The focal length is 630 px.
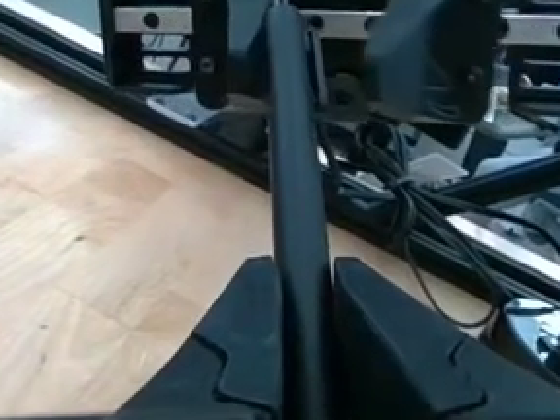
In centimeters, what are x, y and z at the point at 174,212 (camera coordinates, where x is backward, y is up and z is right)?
(-43.7, -0.2, -7.4)

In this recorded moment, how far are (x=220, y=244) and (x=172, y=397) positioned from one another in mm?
364

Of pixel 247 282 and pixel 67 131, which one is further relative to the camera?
pixel 67 131

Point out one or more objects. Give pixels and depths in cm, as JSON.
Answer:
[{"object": "thin black pen", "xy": [288, 125], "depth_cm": 12.2}]

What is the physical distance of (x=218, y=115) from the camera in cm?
55.1

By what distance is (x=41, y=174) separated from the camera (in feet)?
1.327

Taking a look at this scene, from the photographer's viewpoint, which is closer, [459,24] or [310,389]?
[310,389]

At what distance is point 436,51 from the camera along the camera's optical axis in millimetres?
187

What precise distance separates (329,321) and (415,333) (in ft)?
0.067

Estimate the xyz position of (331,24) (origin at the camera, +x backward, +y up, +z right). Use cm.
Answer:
(-20.6, 6.2, 1.7)

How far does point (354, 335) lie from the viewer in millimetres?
86

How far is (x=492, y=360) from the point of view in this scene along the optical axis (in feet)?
0.233

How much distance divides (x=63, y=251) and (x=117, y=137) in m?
0.178

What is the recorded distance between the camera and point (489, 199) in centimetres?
50.4

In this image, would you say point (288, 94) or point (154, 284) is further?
point (154, 284)

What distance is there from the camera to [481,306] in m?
0.510

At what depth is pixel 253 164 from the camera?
1.742ft

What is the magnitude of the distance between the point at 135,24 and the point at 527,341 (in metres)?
0.338
